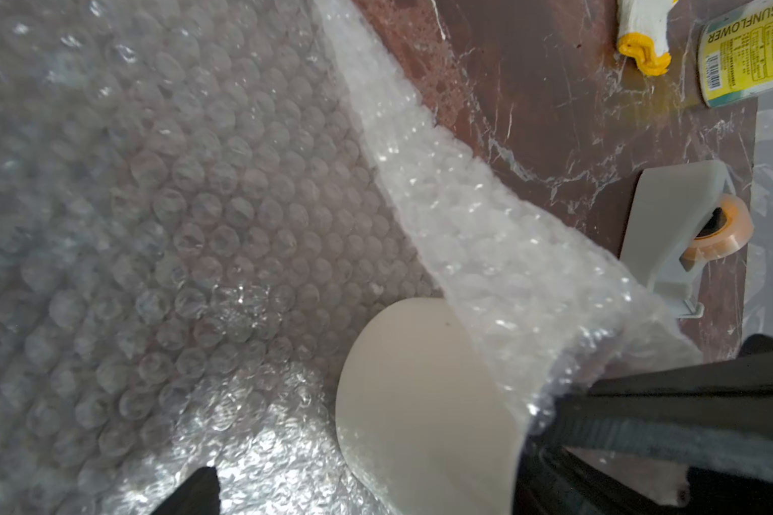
How would the gripper need to translate, in its own coordinates, for its tips to touch the bubble wrap at 146,248? Report lengths in cm. Round it.

left: 7, up: 5 and forward: 4

